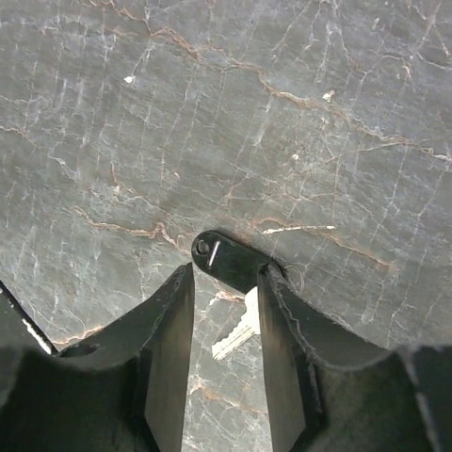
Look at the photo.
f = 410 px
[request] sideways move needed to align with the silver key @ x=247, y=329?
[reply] 10 millimetres to the right
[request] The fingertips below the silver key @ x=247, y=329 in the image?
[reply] no
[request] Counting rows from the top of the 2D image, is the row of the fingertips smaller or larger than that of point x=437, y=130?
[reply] larger
